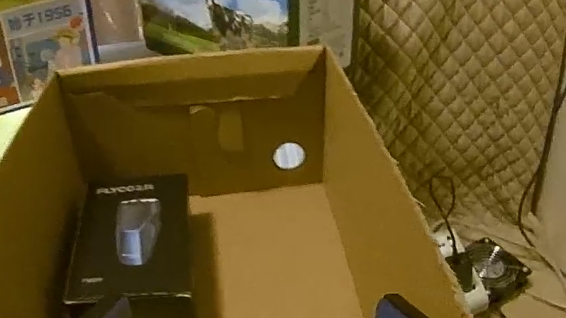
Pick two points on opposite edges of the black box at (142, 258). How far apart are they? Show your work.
True span: about 7.9 cm
Edge pixels: (70, 263), (190, 256)
Apparent span = sqrt((190 - 70)^2 + (263 - 256)^2) = 120 px
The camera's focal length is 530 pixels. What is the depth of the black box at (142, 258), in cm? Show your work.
Distance from the camera = focal length * true span / apparent span = 530 * 7.9 / 120 = 34.9 cm
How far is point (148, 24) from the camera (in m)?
0.70
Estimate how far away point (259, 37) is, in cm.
55.5
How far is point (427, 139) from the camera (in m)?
0.79
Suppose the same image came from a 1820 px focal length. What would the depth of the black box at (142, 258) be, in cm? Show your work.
Distance from the camera = focal length * true span / apparent span = 1820 * 7.9 / 120 = 119.8 cm
